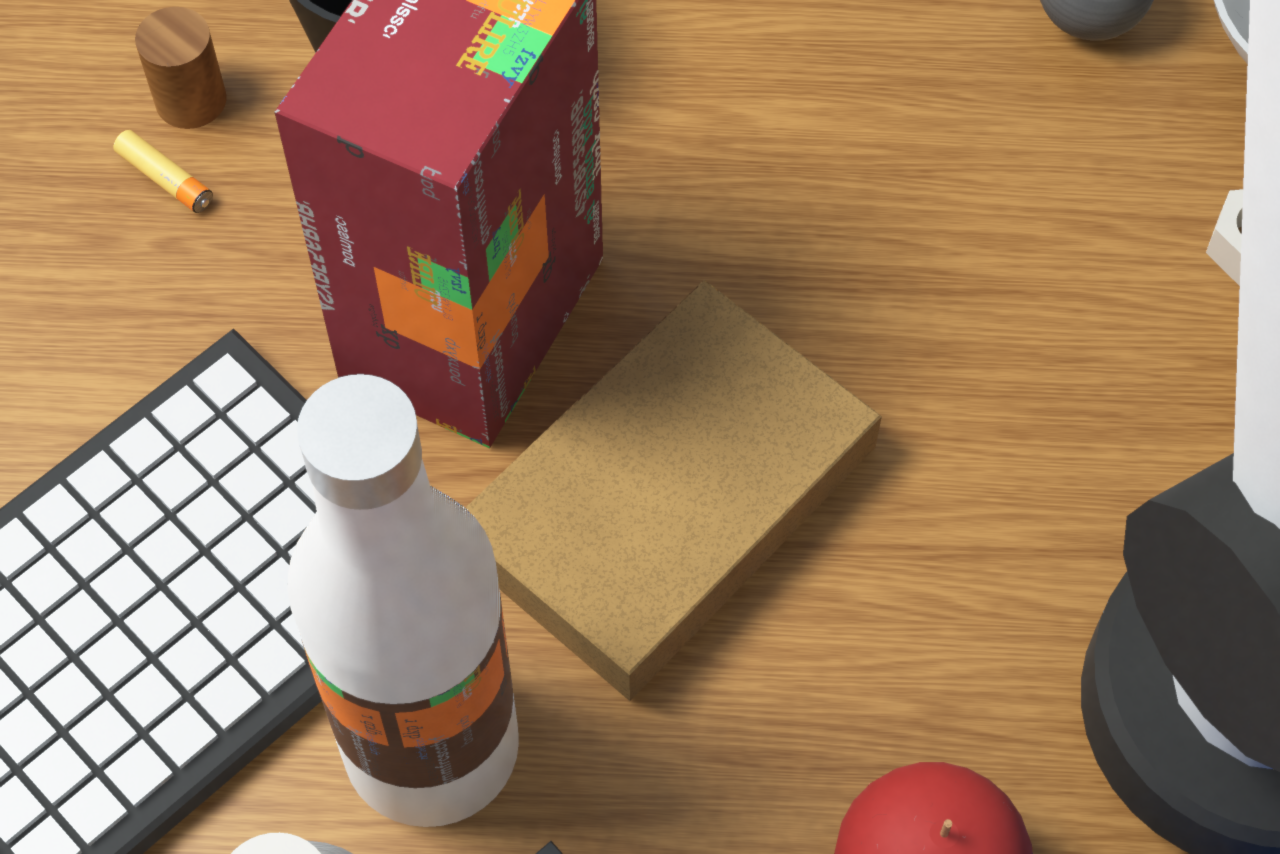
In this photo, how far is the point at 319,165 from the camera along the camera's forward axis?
0.712 m

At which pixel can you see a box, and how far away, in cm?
[449, 193], 68.8 cm

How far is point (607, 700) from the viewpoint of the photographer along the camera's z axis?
78.9 centimetres

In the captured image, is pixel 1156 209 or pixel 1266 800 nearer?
pixel 1266 800

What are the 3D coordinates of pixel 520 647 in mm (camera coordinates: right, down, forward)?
(-42, 77, 798)

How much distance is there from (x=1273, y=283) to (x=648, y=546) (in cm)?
27.4

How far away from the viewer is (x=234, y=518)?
2.632 feet

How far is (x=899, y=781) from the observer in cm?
72.4

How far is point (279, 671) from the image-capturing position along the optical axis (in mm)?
776

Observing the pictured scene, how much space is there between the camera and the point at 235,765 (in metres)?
0.769

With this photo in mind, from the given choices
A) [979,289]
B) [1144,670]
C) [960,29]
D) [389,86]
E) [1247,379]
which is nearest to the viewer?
[1247,379]

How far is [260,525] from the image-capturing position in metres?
0.804

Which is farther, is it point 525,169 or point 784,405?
point 784,405

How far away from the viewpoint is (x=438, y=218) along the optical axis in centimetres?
70.4

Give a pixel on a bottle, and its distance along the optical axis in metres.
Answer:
(400, 613), 0.630 metres

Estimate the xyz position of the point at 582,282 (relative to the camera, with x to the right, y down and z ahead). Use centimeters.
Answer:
(-2.1, -5.4, 85.7)

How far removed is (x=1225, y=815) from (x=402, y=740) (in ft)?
0.864

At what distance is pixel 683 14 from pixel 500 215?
225 millimetres

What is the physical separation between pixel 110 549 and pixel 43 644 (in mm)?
40
